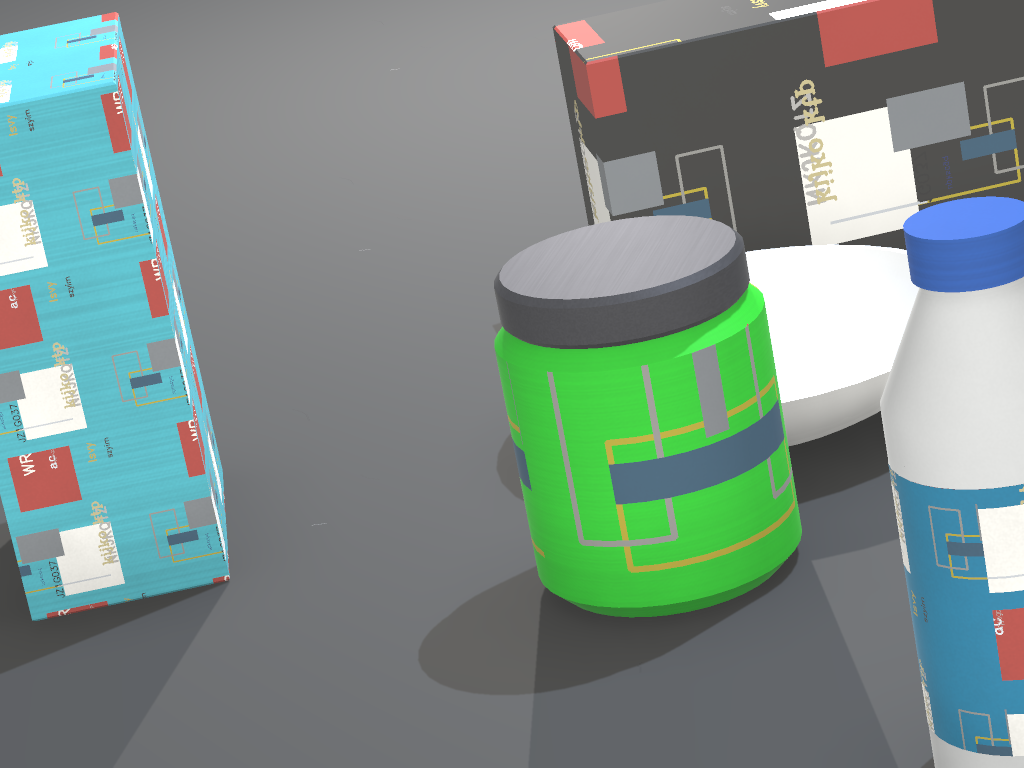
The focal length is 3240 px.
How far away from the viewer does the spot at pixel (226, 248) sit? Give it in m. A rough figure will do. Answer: 1.35 metres.
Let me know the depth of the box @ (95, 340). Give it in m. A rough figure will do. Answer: 0.98 metres.
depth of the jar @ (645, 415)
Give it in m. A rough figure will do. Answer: 0.90 metres.
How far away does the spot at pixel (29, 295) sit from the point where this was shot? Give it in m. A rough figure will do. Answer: 0.98 metres.
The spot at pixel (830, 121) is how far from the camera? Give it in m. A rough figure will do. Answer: 1.14 metres.
